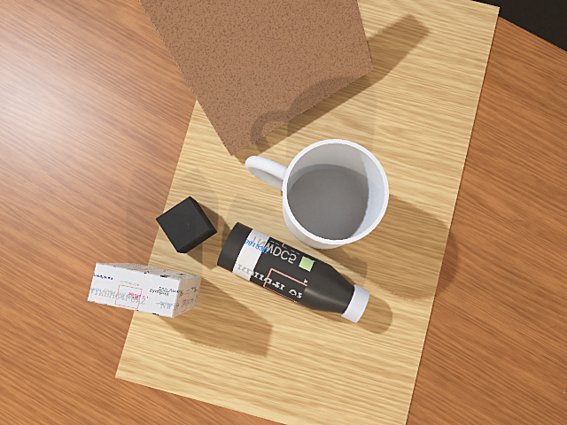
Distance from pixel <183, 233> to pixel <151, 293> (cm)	7.3 cm
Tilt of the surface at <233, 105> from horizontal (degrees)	51°
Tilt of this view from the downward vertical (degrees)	6°
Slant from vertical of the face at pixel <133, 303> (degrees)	90°
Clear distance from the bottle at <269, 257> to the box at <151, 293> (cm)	2.0 cm
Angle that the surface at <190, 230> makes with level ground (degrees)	0°
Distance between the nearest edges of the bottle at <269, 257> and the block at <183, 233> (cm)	1.6 cm
